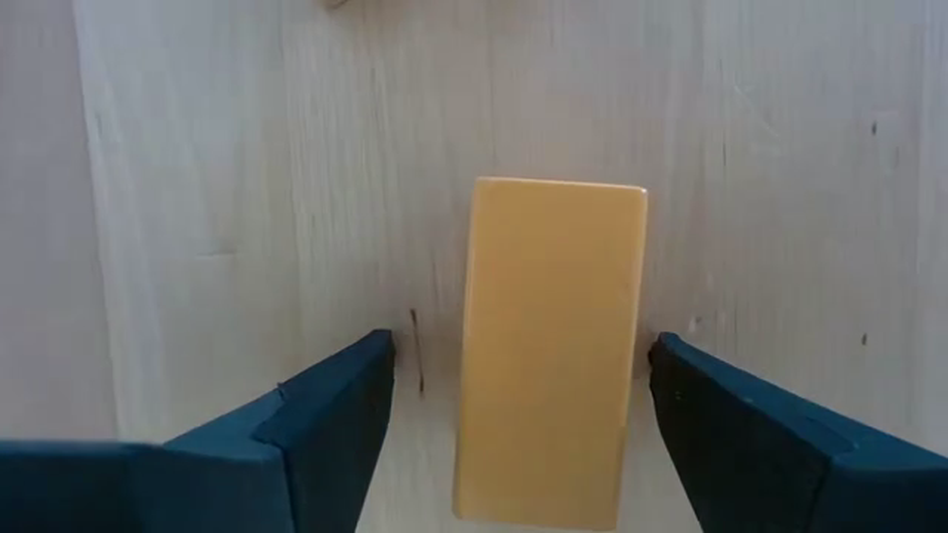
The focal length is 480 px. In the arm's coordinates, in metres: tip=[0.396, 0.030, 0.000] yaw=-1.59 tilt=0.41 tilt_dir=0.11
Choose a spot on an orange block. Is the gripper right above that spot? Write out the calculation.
Orange block: at (548, 348)
Going straight down, the gripper lands at: (522, 355)
Error right in the picture ≈ 0.004 m
Error up in the picture ≈ 0.005 m
Picture right, in the arm's axes = (cos(yaw), sin(yaw)) = (cos(-1.59), sin(-1.59)) = (-0.019, -1.000)
Picture up, in the arm's axes = (-sin(yaw), cos(yaw)) = (1.000, -0.019)
Move = error right × picture right + error up × picture up = 0.004 × (-0.019, -1.000) + 0.005 × (1.000, -0.019) = (0.005, -0.004) m
New position = tip + move = (0.396, 0.030) + (0.005, -0.004) = (0.401, 0.026) m
Length of the move = √(0.005² + (-0.004)²) = 0.006 m
Lined up (within 0.02 m)? 0.006 < 0.02, so yes
